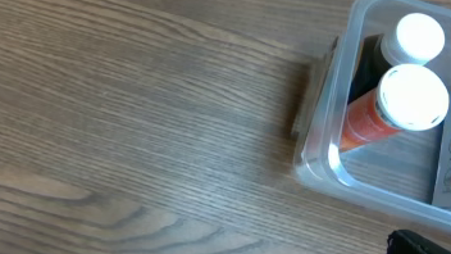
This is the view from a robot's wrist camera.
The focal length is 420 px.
- What's the actual width across the white cap at (411, 44)? Answer in millimetres.
- Approximately 34 millimetres.
- Find the distance between the white cap at (411, 44) and the camera. Answer in millimetres.
- Approximately 241 millimetres.
